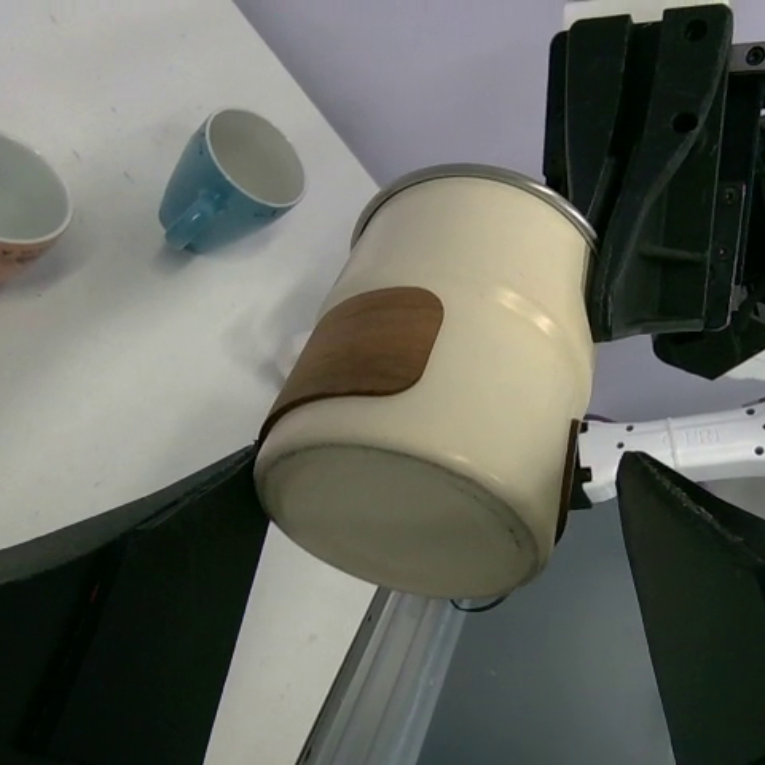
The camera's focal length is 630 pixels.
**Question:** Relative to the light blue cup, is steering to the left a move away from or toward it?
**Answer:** Toward

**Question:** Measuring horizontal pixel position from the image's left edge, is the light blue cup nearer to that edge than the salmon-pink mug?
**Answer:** No

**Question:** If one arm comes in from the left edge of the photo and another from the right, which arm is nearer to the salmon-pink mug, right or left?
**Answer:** Left

